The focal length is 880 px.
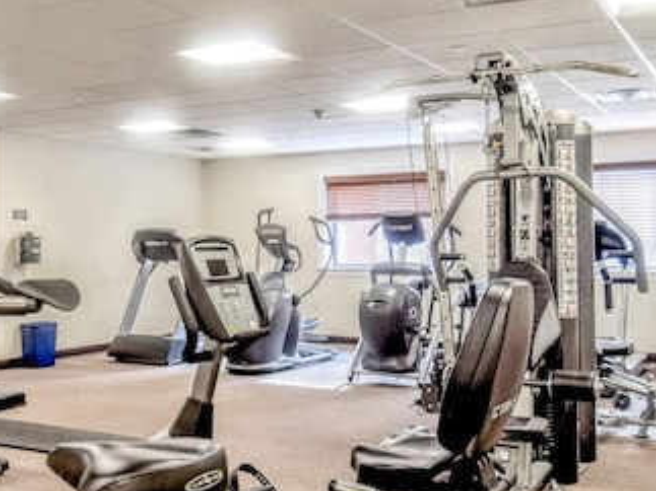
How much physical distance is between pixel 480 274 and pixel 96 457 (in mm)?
9795

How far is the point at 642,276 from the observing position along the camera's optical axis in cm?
357

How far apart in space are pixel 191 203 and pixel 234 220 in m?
0.61

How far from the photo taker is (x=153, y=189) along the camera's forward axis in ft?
35.2

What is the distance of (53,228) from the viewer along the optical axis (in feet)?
30.0

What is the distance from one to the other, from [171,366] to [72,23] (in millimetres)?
4570

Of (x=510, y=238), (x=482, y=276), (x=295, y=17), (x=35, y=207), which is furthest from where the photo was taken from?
(x=482, y=276)

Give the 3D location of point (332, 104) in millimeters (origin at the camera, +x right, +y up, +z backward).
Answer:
(20, 1191, -7592)

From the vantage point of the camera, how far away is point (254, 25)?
16.3 ft

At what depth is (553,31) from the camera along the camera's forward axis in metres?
5.28

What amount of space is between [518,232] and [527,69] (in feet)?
2.66

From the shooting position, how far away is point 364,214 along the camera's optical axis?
10.9 metres

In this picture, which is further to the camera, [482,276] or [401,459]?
[482,276]

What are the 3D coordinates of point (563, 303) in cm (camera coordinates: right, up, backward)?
(111, -28, -435)

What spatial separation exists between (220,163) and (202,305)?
8939 mm

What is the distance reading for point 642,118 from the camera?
881cm

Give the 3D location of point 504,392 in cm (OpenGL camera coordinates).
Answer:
(40, -34, -207)

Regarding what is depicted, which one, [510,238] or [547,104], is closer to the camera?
[510,238]

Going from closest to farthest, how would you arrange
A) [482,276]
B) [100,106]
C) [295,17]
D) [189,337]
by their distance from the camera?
[189,337], [295,17], [100,106], [482,276]

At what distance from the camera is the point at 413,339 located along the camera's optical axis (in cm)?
763

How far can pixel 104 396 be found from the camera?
22.2 feet

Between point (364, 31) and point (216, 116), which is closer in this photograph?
point (364, 31)

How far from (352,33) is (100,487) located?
439 centimetres
